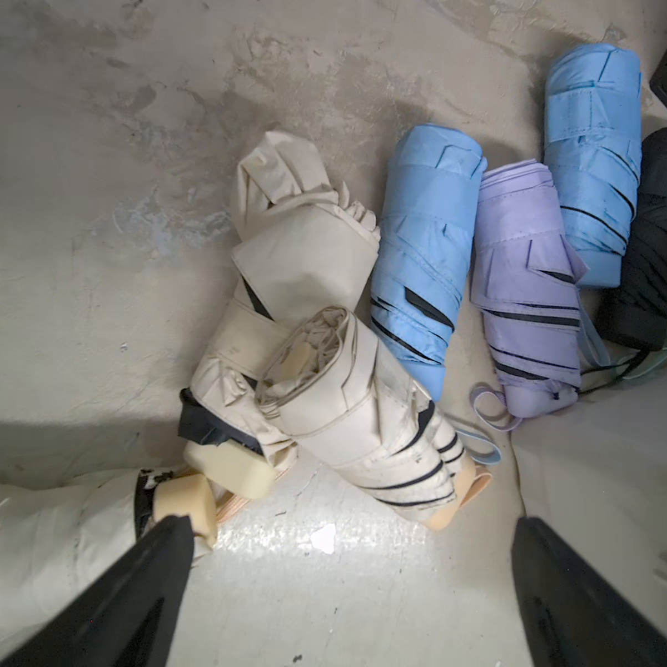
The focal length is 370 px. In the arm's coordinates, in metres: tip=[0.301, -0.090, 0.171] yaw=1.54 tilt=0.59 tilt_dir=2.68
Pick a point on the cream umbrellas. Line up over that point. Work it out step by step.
Cream umbrellas: pixel (347, 404)
Where the gripper would land: (310, 454)
Error right in the image ~ 0.013 m
Error up in the image ~ 0.022 m
Image right, in the arm's axes = (cos(yaw), sin(yaw)) = (cos(1.54), sin(1.54)) = (0.031, 1.000)
Image up, in the arm's axes = (-sin(yaw), cos(yaw)) = (-1.000, 0.031)
Move = error right * image right + error up * image up = 0.013 * (0.031, 1.000) + 0.022 * (-1.000, 0.031) = (-0.022, 0.014) m
New position = tip + move = (0.301, -0.090) + (-0.022, 0.014) = (0.279, -0.076) m
Distance to move = sqrt((-0.022)**2 + 0.014**2) = 0.026 m
Lined up before the move (within 0.02 m)? 0.026 >= 0.02, so no
